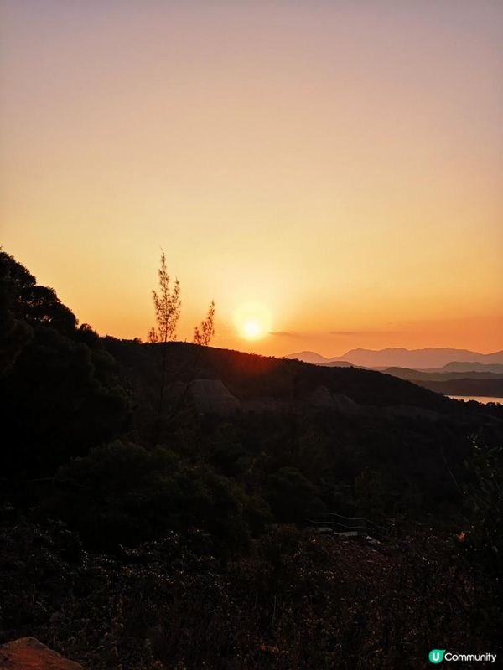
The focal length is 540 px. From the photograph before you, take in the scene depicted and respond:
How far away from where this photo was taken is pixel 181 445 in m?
20.1

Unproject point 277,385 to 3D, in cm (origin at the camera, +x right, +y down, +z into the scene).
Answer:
(306, 607, 6450)

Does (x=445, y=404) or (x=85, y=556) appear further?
(x=445, y=404)

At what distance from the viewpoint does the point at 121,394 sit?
56.9ft

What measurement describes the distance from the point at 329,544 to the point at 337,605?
556cm

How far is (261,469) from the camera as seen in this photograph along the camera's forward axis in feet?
75.4

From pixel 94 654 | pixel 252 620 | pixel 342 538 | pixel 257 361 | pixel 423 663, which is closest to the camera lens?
pixel 423 663

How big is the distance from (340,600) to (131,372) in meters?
42.5

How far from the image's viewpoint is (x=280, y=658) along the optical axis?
5.24m

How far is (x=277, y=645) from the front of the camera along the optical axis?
5.83 metres

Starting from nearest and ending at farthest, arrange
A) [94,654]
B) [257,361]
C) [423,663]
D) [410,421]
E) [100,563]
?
[423,663] < [94,654] < [100,563] < [410,421] < [257,361]

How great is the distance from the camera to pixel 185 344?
2450cm

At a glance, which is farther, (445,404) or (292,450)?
(445,404)

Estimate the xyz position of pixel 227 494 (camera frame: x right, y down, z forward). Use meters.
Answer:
(-0.58, 3.88, 13.08)

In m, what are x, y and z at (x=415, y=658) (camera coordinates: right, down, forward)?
(1.50, 2.96, 4.93)

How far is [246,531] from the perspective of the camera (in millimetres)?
12461

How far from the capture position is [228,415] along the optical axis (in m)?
47.2

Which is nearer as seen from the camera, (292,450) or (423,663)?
(423,663)

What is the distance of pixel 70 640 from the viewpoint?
6.16m

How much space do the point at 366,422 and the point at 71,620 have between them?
51271mm

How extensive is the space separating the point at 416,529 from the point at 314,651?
21.3 ft

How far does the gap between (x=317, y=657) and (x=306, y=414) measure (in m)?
44.8

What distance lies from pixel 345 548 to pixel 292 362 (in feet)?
207
